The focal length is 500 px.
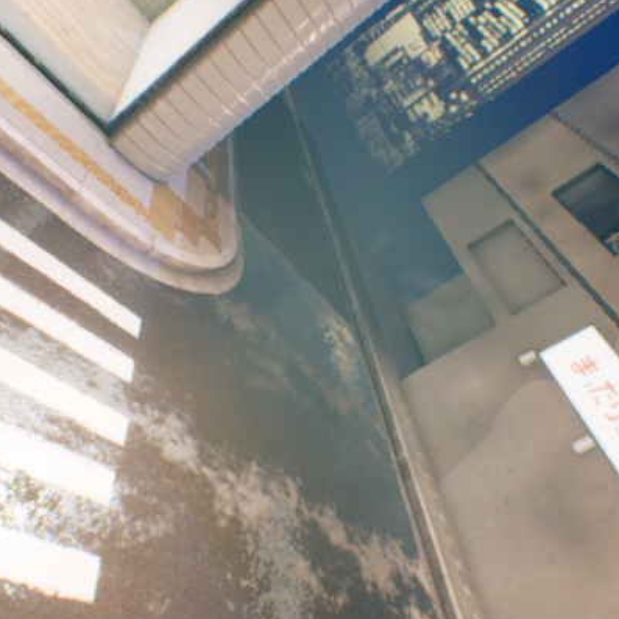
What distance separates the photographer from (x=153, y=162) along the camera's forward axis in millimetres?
7945

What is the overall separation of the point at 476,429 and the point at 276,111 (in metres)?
19.0

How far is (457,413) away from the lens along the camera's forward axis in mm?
13096

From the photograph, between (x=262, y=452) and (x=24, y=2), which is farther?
(x=24, y=2)

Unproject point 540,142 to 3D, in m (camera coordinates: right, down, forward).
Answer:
(8.18, -5.82, 17.61)

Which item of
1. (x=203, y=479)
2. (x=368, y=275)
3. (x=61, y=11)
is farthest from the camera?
(x=368, y=275)

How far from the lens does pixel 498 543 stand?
10.5 m

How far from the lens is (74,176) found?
6435 millimetres

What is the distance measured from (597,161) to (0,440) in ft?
56.3

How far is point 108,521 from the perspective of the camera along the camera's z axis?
4.23 metres

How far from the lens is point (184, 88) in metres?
7.30

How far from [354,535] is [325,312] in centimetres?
647

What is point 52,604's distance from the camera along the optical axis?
137 inches

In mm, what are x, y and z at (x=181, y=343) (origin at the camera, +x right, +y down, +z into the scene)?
(-1679, 479, 6694)

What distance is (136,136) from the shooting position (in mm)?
7621

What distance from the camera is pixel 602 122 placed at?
1635cm

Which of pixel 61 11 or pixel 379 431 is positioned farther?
pixel 379 431

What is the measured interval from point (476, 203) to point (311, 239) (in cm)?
624

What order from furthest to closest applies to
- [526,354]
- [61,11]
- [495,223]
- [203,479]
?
[495,223] > [526,354] > [61,11] > [203,479]

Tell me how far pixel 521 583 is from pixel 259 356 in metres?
7.27

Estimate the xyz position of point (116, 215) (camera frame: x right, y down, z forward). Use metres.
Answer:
(-2.50, -1.19, 6.73)

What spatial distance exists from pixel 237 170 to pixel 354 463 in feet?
27.2
